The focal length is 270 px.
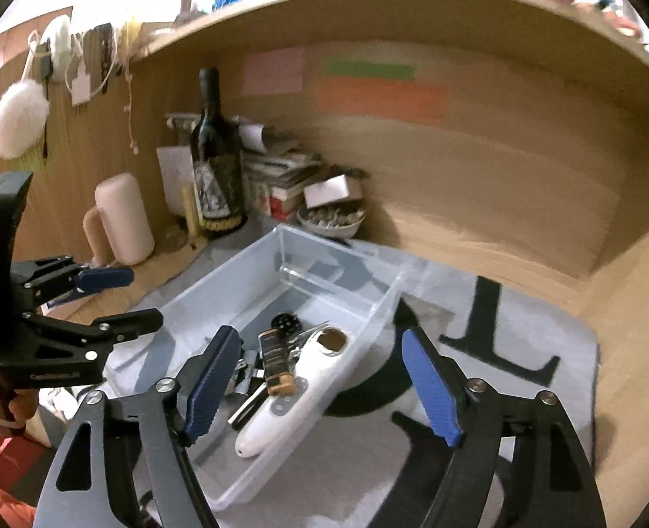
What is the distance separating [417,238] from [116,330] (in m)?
0.439

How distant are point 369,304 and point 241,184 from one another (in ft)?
0.848

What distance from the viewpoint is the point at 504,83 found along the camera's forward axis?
0.243 metres

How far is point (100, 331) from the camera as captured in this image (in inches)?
4.54

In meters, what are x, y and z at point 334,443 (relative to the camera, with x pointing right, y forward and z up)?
(0.010, 0.193, -0.153)

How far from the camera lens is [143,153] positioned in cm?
38.4

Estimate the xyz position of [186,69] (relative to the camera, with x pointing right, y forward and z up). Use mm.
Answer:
(-276, 383, 393)

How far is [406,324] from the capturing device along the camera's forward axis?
0.303 m

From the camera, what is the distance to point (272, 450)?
0.132 metres

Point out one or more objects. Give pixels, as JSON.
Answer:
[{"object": "clear rectangular plastic bin", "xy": [257, 280]}, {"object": "dark glass wine bottle", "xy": [215, 148]}]

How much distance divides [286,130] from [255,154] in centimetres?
9.7

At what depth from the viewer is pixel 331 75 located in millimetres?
364

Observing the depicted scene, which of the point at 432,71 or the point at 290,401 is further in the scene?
the point at 432,71

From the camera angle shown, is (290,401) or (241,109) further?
(241,109)

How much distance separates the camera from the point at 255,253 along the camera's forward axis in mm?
303

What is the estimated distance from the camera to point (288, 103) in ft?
1.407

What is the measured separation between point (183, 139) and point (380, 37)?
39.8 centimetres

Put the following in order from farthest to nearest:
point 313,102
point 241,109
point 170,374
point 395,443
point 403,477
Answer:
1. point 241,109
2. point 313,102
3. point 170,374
4. point 395,443
5. point 403,477
